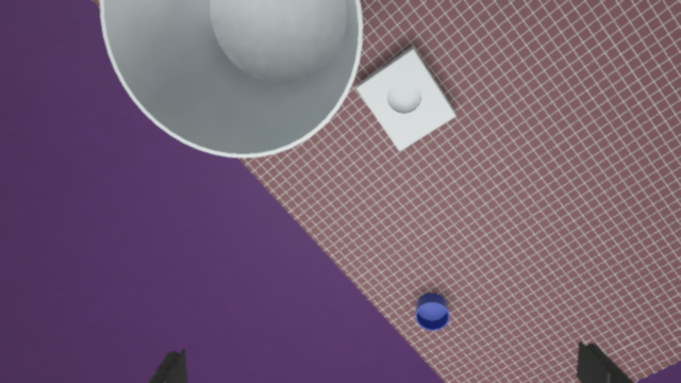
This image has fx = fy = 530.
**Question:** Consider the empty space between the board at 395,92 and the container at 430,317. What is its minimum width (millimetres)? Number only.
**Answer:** 160

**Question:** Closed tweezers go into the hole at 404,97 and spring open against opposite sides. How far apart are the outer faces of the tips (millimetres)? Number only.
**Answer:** 29

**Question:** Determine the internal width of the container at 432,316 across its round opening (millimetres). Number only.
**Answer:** 31

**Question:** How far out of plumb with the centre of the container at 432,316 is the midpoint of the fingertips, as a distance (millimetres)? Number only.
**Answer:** 223

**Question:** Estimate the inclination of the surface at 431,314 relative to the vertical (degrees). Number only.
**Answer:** 88

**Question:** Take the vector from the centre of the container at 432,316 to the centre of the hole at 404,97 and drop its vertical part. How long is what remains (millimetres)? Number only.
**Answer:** 224

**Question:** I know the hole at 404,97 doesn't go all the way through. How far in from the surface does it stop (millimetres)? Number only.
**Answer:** 7

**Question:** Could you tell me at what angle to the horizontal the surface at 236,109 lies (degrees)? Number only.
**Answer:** 81

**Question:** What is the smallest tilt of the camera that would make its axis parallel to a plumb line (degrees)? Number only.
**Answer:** 24

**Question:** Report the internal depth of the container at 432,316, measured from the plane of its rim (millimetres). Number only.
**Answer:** 14

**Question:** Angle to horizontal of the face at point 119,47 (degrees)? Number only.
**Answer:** 81

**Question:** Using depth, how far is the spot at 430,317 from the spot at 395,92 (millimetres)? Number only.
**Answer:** 239

